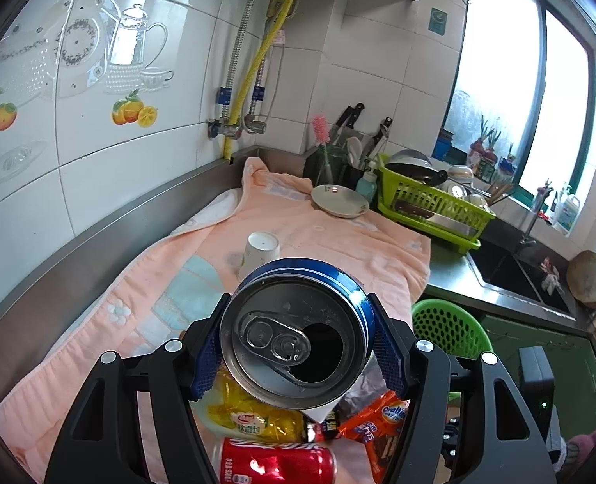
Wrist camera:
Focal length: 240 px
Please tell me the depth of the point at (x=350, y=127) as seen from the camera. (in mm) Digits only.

860

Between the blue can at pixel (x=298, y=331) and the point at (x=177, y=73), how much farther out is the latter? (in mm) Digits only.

238

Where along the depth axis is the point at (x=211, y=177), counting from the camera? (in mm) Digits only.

535

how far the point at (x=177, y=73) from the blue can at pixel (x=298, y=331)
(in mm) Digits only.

463

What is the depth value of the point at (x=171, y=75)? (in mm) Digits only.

305

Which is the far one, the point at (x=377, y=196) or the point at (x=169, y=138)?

point at (x=377, y=196)

